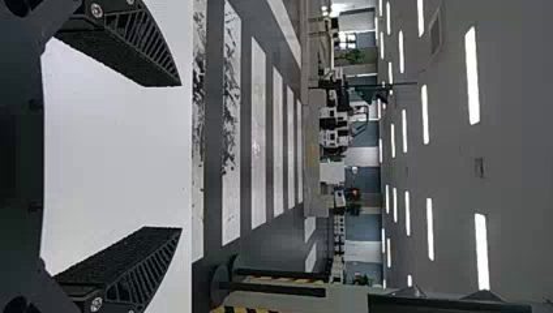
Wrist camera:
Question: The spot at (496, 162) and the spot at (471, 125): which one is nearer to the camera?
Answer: the spot at (496, 162)

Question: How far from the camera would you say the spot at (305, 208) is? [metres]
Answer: around 6.60 meters

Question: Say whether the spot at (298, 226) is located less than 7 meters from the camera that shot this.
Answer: yes

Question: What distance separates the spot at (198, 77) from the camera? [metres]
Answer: around 2.14 meters

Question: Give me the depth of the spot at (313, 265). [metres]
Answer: around 7.90 meters

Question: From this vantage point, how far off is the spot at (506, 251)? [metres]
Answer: around 2.99 meters

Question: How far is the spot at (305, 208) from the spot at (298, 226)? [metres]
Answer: around 0.89 meters

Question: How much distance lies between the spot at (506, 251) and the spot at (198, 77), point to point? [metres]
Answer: around 3.53 meters

